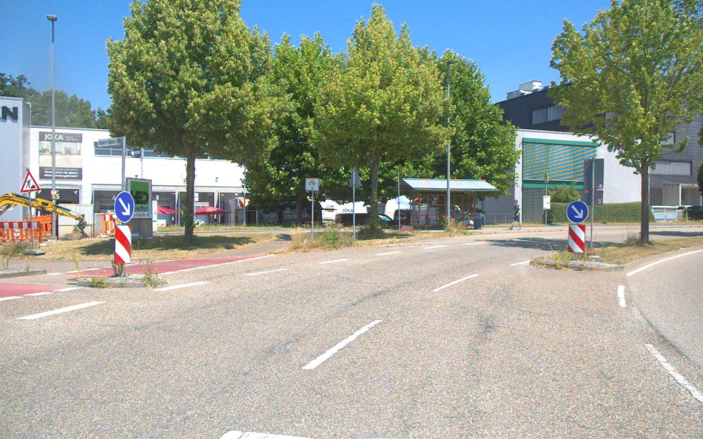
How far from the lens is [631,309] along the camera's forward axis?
994cm

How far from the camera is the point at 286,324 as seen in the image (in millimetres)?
8137

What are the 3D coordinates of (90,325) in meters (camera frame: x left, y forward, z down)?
(3.40, 7.86, 1.32)

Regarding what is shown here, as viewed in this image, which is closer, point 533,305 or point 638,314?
point 638,314

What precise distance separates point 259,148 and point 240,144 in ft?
7.10

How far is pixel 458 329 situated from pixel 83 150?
54.7 m

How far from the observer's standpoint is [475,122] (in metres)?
36.8

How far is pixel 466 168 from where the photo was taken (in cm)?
3626

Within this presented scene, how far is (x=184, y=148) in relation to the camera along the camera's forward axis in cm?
2263

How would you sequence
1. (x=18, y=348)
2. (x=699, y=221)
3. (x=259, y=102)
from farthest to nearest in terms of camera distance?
(x=699, y=221) > (x=259, y=102) > (x=18, y=348)

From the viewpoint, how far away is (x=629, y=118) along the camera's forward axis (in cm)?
2079

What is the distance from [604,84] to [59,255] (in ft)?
69.2

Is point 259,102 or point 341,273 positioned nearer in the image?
point 341,273

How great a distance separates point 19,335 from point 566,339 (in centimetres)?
665

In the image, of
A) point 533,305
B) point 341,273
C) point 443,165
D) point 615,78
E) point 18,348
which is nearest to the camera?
point 18,348

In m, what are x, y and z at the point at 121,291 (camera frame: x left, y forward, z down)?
(4.44, 11.65, 1.32)

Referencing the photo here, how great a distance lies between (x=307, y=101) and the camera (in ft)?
110

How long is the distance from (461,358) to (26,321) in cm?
569

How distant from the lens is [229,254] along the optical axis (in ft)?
68.9

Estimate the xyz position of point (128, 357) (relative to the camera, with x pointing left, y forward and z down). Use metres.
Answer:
(2.31, 6.25, 1.36)

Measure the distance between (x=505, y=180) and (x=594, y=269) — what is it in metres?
23.4

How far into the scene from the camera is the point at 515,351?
682cm

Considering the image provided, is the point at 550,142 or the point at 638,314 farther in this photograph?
the point at 550,142
